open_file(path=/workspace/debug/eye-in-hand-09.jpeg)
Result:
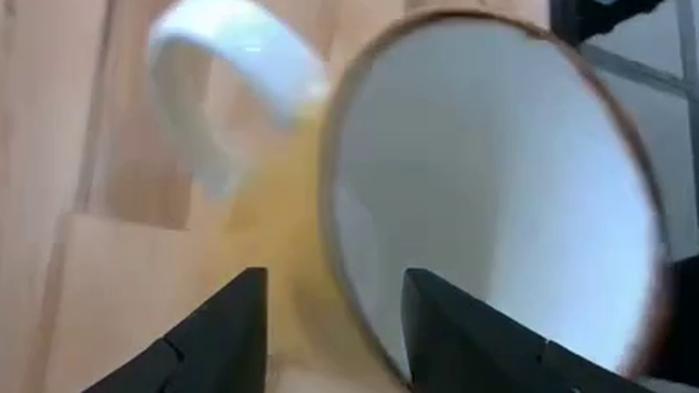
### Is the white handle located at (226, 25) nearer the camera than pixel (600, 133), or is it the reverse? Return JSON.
{"estimate": "white handle located at (226, 25)"}

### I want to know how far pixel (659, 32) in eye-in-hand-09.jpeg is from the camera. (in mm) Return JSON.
{"estimate_mm": 1839}

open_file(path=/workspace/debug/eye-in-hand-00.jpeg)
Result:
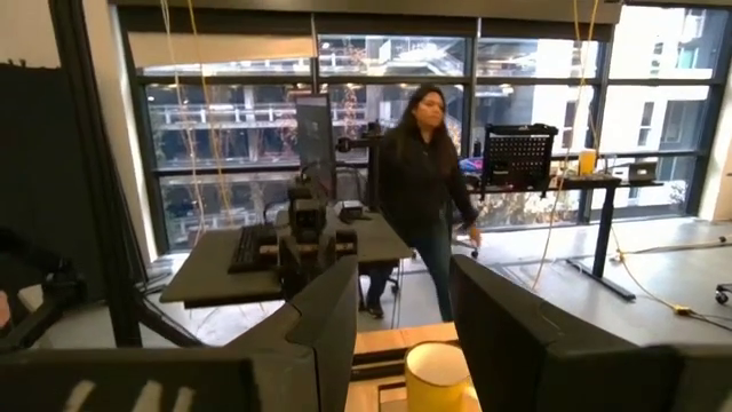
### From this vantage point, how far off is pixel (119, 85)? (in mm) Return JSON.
{"estimate_mm": 3334}

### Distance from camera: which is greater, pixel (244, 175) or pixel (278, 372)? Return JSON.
{"estimate": "pixel (244, 175)"}

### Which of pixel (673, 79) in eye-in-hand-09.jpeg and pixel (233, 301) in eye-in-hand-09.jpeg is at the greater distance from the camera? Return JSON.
{"estimate": "pixel (673, 79) in eye-in-hand-09.jpeg"}

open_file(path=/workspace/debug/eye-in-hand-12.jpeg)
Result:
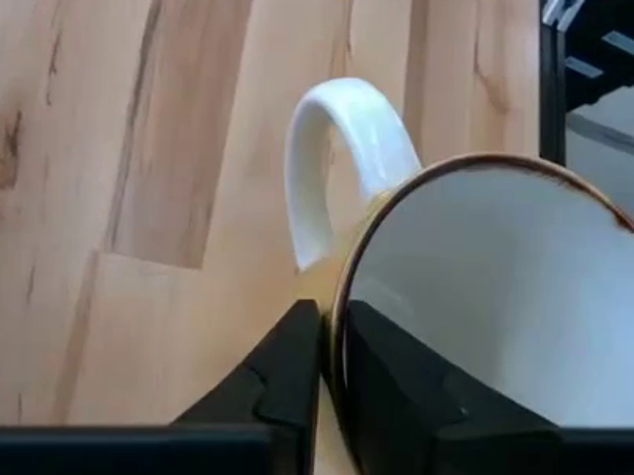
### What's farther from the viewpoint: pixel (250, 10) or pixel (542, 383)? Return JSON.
{"estimate": "pixel (250, 10)"}

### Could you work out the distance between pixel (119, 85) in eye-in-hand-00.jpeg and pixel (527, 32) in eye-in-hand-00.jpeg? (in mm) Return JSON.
{"estimate_mm": 4192}

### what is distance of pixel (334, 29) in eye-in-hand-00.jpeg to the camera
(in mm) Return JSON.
{"estimate_mm": 3793}

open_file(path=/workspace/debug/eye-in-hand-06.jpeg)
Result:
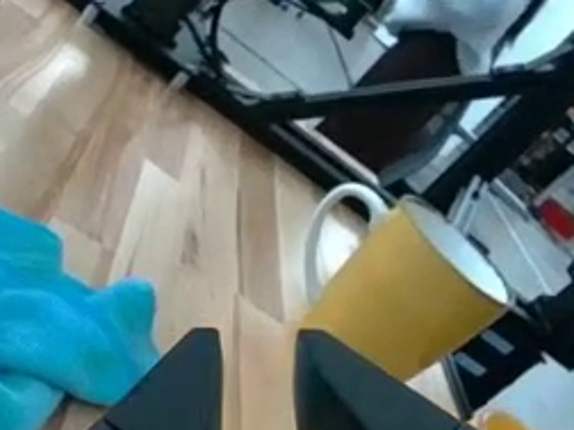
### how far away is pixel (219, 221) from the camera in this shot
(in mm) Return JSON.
{"estimate_mm": 570}

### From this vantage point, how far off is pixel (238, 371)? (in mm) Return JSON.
{"estimate_mm": 428}

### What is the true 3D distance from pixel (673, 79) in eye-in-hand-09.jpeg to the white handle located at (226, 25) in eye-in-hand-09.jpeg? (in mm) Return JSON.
{"estimate_mm": 2013}

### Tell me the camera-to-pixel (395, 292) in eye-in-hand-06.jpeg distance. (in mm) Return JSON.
{"estimate_mm": 471}

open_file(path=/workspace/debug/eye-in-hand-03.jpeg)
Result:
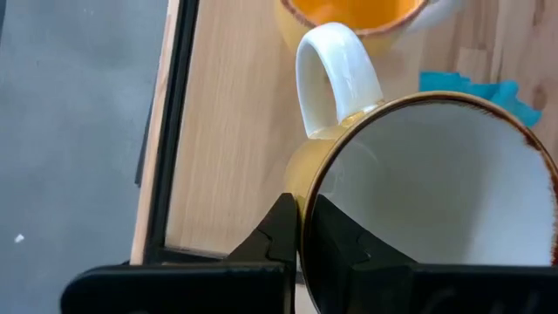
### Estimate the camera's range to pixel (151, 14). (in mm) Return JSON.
{"estimate_mm": 1186}

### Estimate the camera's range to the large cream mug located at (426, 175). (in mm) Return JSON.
{"estimate_mm": 123}

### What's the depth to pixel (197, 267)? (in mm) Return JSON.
{"estimate_mm": 35}

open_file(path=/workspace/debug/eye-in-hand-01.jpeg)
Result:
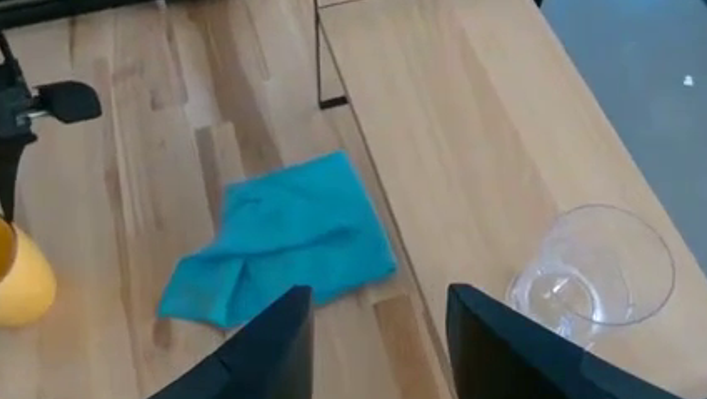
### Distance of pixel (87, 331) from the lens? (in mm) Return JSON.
{"estimate_mm": 502}

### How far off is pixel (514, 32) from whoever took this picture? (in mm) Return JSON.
{"estimate_mm": 500}

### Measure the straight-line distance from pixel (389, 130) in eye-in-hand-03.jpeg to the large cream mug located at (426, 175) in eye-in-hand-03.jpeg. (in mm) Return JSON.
{"estimate_mm": 28}

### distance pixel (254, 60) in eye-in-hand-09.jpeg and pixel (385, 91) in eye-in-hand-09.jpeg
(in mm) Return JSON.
{"estimate_mm": 29}

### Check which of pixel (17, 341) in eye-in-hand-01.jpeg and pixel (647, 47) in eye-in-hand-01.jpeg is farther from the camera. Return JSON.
{"estimate": "pixel (647, 47) in eye-in-hand-01.jpeg"}

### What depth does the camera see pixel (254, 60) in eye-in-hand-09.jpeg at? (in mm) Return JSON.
{"estimate_mm": 118}

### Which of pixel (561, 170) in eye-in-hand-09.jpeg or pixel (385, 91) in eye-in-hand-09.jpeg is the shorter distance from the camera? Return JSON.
{"estimate": "pixel (385, 91) in eye-in-hand-09.jpeg"}

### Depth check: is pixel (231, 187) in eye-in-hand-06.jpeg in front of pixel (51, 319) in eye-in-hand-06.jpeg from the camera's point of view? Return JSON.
{"estimate": false}

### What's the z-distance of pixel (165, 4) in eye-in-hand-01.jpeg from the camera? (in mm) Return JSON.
{"estimate_mm": 718}

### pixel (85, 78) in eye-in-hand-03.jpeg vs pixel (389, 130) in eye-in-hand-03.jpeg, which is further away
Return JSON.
{"estimate": "pixel (85, 78) in eye-in-hand-03.jpeg"}

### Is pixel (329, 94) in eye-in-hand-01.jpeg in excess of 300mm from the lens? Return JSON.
{"estimate": true}

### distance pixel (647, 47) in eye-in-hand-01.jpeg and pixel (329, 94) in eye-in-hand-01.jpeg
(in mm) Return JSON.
{"estimate_mm": 1649}

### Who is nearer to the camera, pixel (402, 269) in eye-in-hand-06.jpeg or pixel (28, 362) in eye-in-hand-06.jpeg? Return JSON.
{"estimate": "pixel (28, 362) in eye-in-hand-06.jpeg"}

